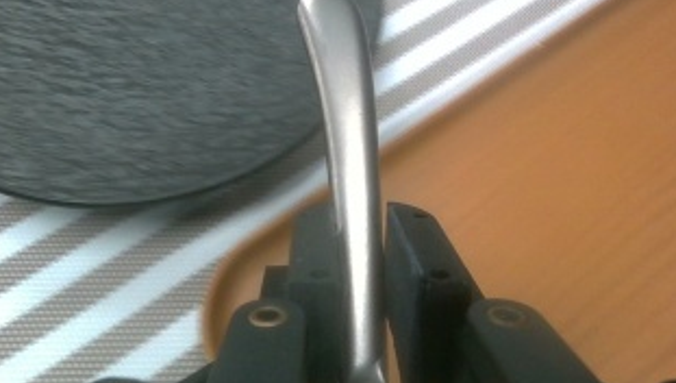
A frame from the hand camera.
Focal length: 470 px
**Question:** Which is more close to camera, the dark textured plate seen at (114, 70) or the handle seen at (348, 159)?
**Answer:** The handle, I think.

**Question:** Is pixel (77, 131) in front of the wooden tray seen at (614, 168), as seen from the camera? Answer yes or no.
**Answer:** yes

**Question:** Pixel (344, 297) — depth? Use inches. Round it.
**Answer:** The camera is 3 inches from pixel (344, 297).

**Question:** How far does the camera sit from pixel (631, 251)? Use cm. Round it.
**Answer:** Looks like 19 centimeters.

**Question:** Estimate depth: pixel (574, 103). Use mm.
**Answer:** I'd estimate 216 millimeters.

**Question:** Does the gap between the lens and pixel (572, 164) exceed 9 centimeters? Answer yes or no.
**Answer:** yes

